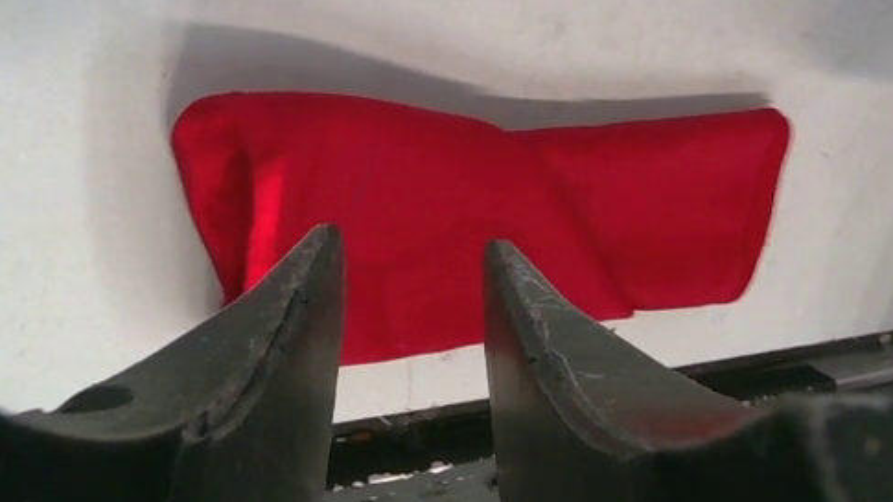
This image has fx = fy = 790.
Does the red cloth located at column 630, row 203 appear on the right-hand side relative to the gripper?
yes
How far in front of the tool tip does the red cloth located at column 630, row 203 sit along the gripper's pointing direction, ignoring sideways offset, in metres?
0.093 m
